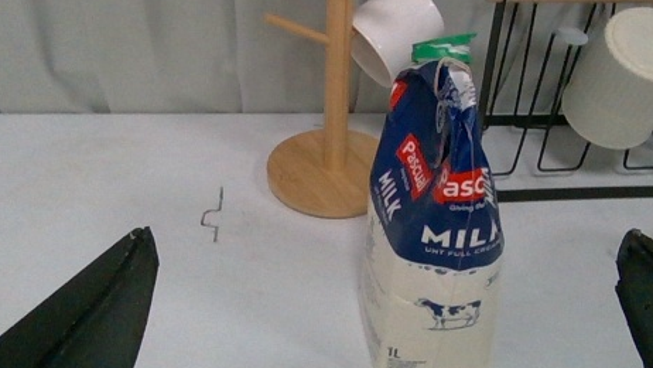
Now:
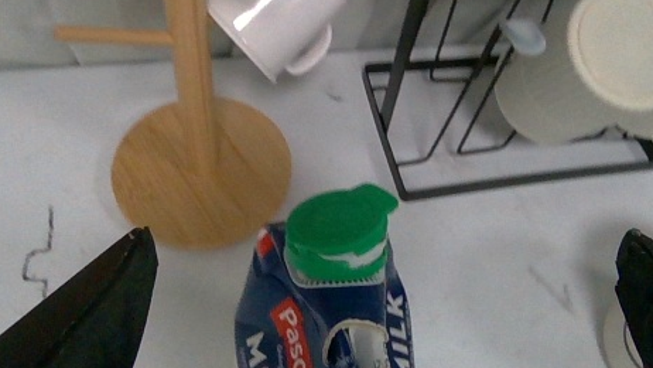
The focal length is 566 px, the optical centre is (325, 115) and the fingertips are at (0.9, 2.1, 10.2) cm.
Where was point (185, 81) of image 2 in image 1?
[332, 74]
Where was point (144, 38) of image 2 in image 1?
[312, 35]
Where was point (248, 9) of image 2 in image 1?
[379, 25]
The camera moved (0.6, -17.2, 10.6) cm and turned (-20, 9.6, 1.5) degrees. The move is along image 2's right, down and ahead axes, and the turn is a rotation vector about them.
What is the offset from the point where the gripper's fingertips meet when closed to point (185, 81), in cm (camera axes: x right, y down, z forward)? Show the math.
Same point in image 1: (332, 74)
Lens distortion: small
Corrected for the turn = (332, 74) rotated by (20, -9.6, -1.5) degrees = (228, -140)
Shift in y = -140 - 81 = -221 px
Pixels from centre = -140 - 115 = -255 px
Depth = (focal length · move down - pixels from centre · move ahead) / shift = (566 · (-17.2) - (-255) · 10.6) / (-221) = (-9735.2 - (-2703)) / (-221) = -7032.2 / (-221) = 31.8 cm
Right of the camera = (x - centre x) · depth / focal length = (185 - 325) · 31.8 / 566 = -7.9 cm
Down from the camera = (y - centre y) · depth / focal length = (81 - 115) · 31.8 / 566 = -1.9 cm
Offset = (right, down, depth) - fingertips = (-7.9, -1.9, 31.8) - (0.9, 2.1, 10.2) = (-8.8, -4.0, 21.6) cm
Between the fingers? no
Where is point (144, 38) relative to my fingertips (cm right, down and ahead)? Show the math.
Same point in image 1: (312, 35)
Lens distortion: small
Corrected for the turn = (312, 35) rotated by (20, -9.6, -1.5) degrees = (202, -189)
Shift in y = -189 - 38 = -227 px
Pixels from centre = -189 - 115 = -304 px
Depth = (focal length · move down - pixels from centre · move ahead) / shift = (566 · (-17.2) - (-304) · 10.6) / (-227) = (-9735.2 - (-3222.4)) / (-227) = -6512.8 / (-227) = 28.7 cm
Right of the camera = (x - centre x) · depth / focal length = (144 - 325) · 28.7 / 566 = -9.2 cm
Down from the camera = (y - centre y) · depth / focal length = (38 - 115) · 28.7 / 566 = -3.9 cm
Offset = (right, down, depth) - fingertips = (-9.2, -3.9, 28.7) - (0.9, 2.1, 10.2) = (-10.1, -6.0, 18.5) cm
Between the fingers? no
